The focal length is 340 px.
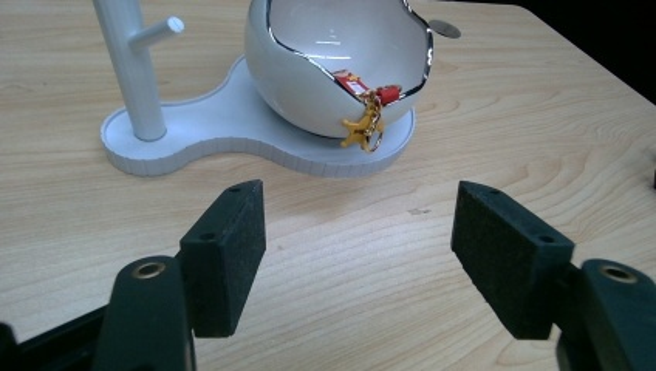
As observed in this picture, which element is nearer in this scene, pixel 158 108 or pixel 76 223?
pixel 76 223

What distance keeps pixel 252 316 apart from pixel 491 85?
1.239 ft

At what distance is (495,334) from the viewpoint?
21.0 centimetres

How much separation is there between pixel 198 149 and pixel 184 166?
15 mm

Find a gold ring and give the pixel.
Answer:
[378,141]

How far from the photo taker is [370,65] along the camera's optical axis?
0.289 metres

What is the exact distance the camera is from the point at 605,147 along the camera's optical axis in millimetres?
377

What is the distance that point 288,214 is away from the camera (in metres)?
0.230

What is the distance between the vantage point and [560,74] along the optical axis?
1.544 feet

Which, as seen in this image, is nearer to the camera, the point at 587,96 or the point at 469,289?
the point at 469,289

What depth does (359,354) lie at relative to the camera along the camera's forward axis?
0.607 feet

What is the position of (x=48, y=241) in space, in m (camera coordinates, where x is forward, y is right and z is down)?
(0.184, -0.154, 0.031)

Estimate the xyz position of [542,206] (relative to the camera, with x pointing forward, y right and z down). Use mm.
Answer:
(293, 188, 18)

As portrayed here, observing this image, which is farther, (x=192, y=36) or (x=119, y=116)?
(x=192, y=36)

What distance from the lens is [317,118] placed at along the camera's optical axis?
213 mm

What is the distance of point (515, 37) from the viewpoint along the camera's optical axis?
0.514 m

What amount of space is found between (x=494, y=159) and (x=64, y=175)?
342 millimetres

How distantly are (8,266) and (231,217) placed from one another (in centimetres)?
17.4
